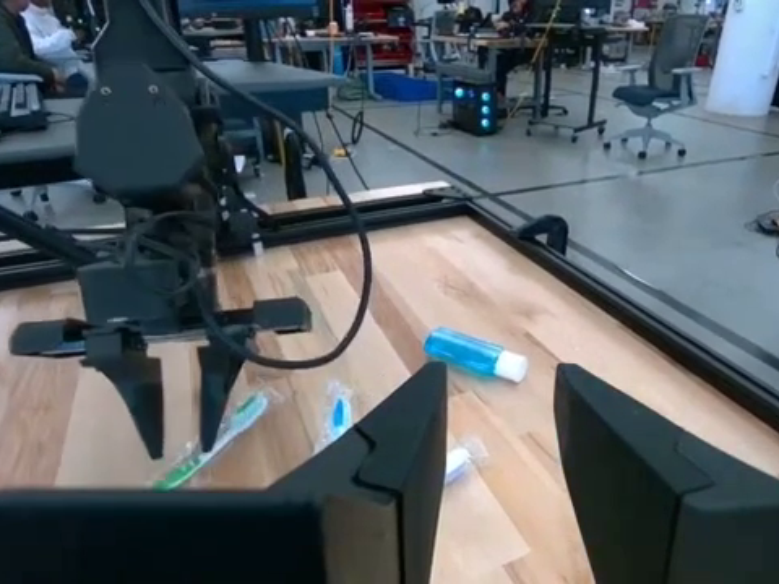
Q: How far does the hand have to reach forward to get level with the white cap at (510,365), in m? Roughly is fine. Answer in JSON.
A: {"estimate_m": 0.30}
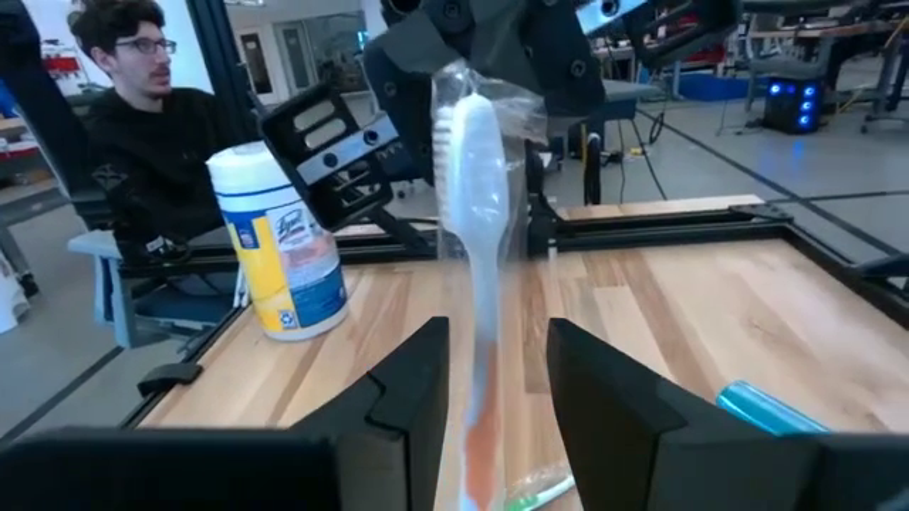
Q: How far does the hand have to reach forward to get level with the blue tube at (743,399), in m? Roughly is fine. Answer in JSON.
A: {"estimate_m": 0.20}
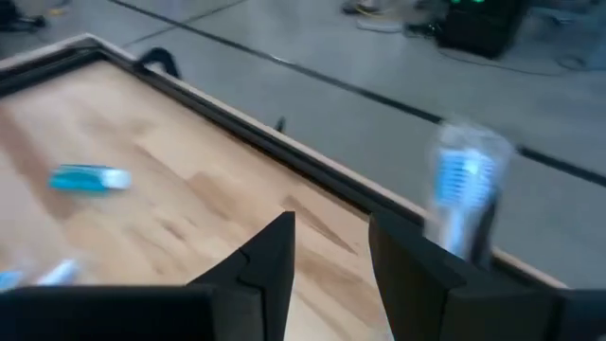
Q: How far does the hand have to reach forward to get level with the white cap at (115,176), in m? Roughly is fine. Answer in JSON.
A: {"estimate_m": 0.24}
